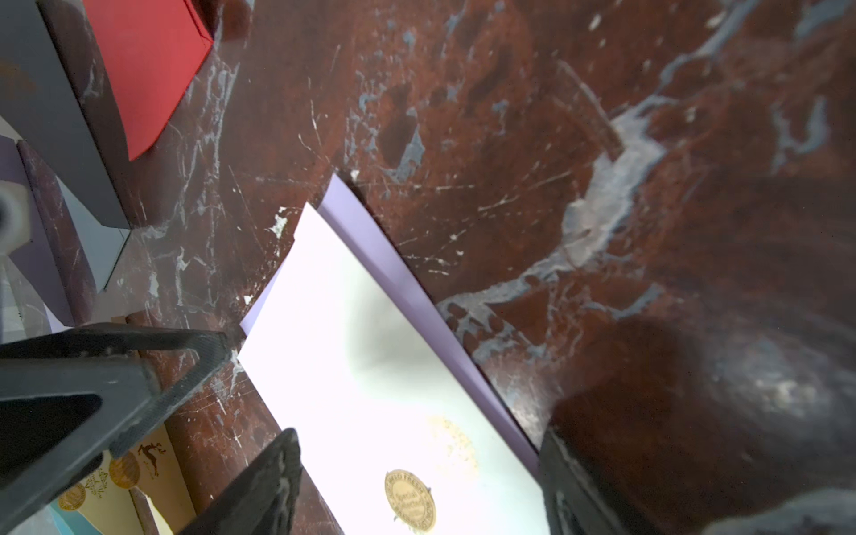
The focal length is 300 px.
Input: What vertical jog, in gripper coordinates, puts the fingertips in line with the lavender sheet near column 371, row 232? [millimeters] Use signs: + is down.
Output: -48
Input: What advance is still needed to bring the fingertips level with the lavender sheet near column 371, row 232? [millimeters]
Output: 48
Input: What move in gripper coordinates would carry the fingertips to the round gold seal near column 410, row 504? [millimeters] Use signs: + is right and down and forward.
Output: [-4, 50, 9]
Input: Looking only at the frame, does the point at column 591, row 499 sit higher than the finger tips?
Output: no
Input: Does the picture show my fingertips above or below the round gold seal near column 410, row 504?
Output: above
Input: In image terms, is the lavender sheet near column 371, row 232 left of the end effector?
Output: yes
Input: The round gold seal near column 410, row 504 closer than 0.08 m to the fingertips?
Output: yes
